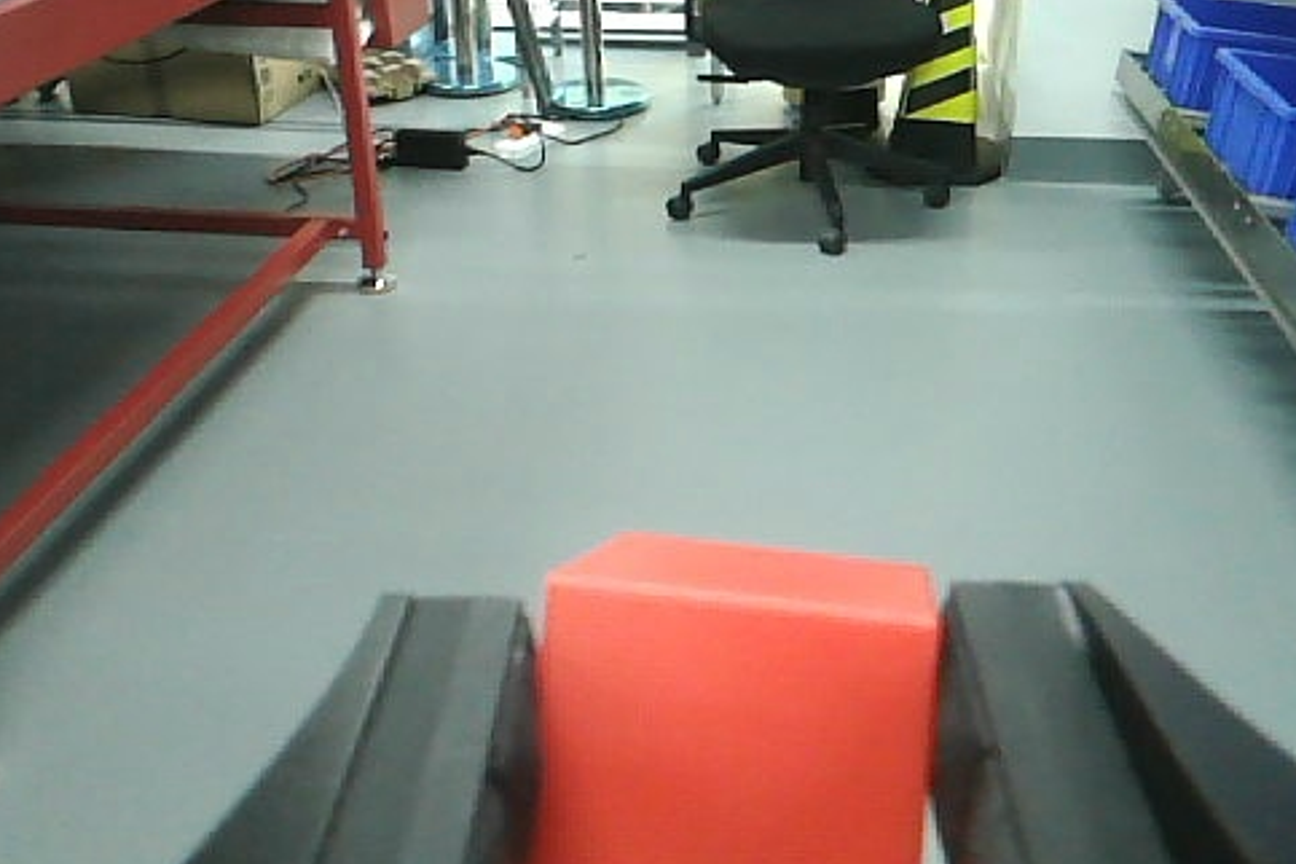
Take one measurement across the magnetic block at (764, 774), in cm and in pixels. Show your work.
True span ≈ 3.0 cm
Edges: (545, 755), (928, 789)
Span in pixels = √((928 − 545)² + (789 − 755)²) = 385 px
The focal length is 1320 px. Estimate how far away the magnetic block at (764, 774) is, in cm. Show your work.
Distance from the camera = focal length × true span ÷ span in pixels = 1320 × 3.0 ÷ 385 = 10.3 cm
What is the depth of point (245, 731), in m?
1.53
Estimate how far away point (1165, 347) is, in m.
2.38
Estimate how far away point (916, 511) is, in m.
1.92
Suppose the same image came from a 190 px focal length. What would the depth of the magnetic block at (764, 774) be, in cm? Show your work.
Distance from the camera = focal length × true span ÷ span in pixels = 190 × 3.0 ÷ 385 = 1.5 cm
